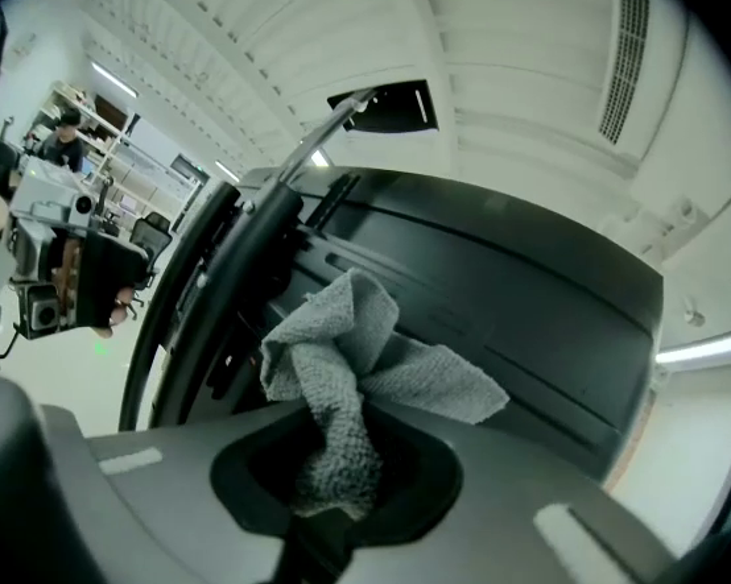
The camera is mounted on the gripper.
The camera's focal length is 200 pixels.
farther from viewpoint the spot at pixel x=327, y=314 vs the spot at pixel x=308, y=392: the spot at pixel x=327, y=314
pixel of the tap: not in this picture
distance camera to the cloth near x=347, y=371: 9.6 cm
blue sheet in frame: N
